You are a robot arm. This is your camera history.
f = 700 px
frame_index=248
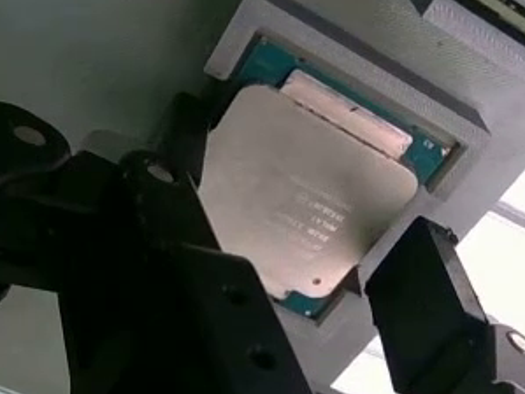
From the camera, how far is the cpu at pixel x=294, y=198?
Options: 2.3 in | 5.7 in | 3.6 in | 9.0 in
5.7 in

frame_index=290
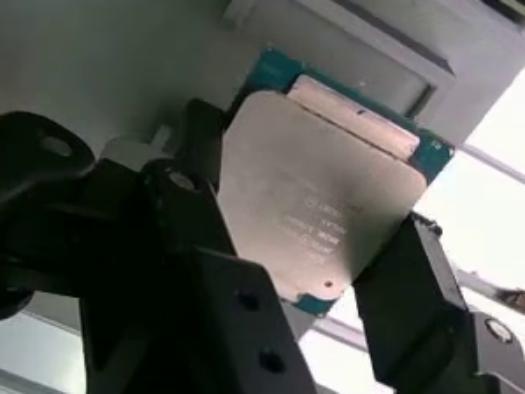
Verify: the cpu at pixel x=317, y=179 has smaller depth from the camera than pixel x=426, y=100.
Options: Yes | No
Yes

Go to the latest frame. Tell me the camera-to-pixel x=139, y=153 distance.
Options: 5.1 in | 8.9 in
5.1 in

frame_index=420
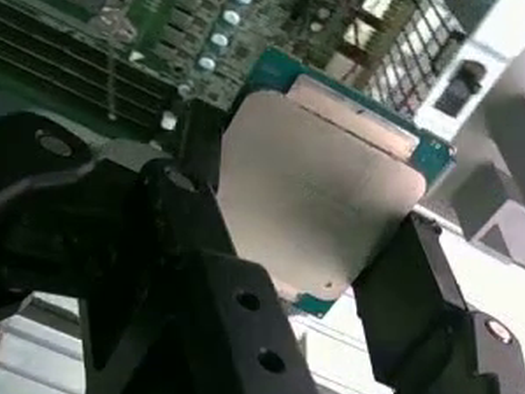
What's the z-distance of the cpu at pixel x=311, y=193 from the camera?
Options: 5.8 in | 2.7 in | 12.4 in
5.8 in

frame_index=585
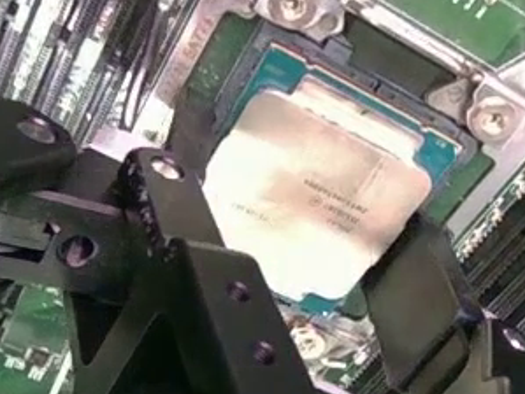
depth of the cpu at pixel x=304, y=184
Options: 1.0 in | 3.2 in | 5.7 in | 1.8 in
5.7 in

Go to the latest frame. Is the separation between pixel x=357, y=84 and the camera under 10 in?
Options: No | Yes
Yes

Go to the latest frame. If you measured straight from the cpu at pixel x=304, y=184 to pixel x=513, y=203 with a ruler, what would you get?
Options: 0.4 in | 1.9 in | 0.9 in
1.9 in

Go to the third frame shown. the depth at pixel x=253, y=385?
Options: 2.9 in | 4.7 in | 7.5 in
2.9 in

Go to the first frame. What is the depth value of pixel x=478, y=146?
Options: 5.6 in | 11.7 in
5.6 in

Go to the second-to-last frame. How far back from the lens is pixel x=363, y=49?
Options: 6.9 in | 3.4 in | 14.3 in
14.3 in

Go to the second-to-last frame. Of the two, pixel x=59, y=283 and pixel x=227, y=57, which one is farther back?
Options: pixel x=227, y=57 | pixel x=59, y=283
pixel x=227, y=57

